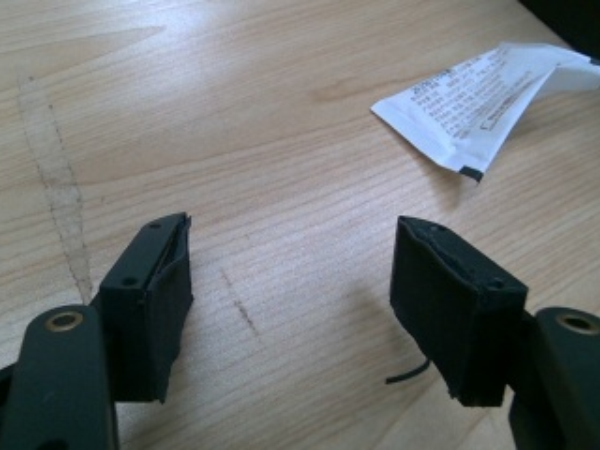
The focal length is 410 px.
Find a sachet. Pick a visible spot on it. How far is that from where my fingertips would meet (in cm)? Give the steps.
Where the fingertips would meet: at (293, 248), depth ≈ 11.2 cm
Sachet: at (482, 100), depth ≈ 13.9 cm
Ahead = object depth − fingertip depth = 13.9 − 11.2 = 2.7 cm
Right of the fingertips ≈ 6.8 cm
Down from the fingertips ≈ -4.9 cm
Straight-line distance = √(ahead² + right² + down²) = √(2.7² + 6.8² + (-4.9)²) = 8.8 cm
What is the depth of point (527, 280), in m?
0.12
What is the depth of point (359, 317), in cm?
10.9
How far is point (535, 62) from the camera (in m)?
0.14
